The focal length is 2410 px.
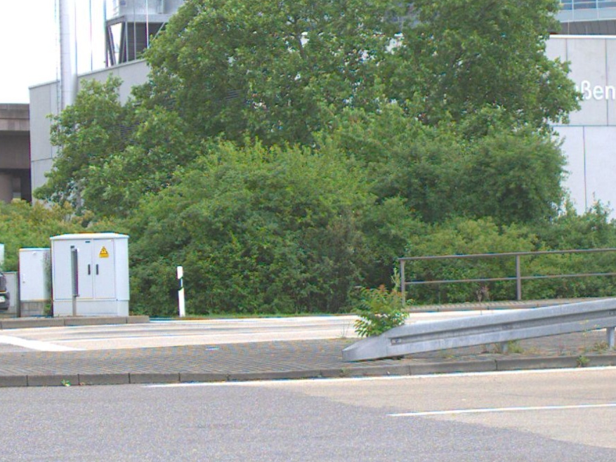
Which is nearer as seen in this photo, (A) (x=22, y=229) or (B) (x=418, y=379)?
(B) (x=418, y=379)

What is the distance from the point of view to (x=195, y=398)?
21715 mm

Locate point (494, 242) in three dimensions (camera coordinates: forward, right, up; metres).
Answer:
(50.86, 3.92, -0.24)

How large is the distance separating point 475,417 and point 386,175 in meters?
32.4

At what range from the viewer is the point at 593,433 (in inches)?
706

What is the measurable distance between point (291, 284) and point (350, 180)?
2575mm

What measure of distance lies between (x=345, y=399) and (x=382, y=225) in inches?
1214

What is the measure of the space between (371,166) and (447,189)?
1.83 meters

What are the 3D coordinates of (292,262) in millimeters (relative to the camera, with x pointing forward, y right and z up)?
(51279, -327, -663)

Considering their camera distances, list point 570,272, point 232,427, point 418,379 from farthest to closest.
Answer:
point 570,272
point 418,379
point 232,427

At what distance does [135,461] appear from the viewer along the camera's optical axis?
1608 cm

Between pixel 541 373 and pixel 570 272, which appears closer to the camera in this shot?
pixel 541 373

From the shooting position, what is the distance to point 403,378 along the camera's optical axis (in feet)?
79.8

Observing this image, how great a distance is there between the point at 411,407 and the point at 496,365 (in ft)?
15.2

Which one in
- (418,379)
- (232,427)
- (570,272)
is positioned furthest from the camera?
(570,272)

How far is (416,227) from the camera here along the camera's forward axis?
169 feet

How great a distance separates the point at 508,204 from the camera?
53.6 m

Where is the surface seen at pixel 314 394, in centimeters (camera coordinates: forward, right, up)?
(2208, 6, -149)

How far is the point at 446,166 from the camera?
53752 mm

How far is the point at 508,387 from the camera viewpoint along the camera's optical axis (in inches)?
907

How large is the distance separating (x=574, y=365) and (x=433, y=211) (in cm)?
2680

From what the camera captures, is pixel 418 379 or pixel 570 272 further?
pixel 570 272

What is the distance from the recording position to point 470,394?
21.9 m
